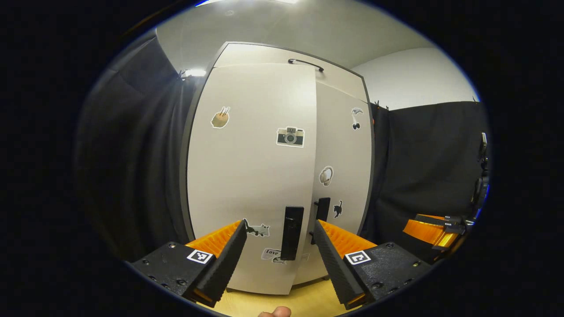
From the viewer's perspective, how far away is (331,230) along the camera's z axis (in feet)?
0.366

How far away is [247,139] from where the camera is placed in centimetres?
22.9

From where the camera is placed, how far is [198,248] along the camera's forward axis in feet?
0.237

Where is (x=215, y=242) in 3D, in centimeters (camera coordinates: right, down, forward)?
(-5.3, 7.7, 8.6)

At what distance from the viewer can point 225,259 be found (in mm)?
68

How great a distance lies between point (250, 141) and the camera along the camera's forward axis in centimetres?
23.0

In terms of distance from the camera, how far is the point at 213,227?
0.216 metres

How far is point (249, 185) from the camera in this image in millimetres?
226

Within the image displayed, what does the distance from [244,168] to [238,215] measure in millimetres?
96

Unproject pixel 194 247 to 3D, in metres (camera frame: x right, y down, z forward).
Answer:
(-0.065, 0.076, 0.071)

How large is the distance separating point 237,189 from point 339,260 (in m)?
0.197

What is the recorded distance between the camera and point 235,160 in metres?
0.226

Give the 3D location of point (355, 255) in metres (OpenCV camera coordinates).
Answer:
(0.048, 0.071, 0.061)

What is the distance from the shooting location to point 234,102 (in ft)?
0.755
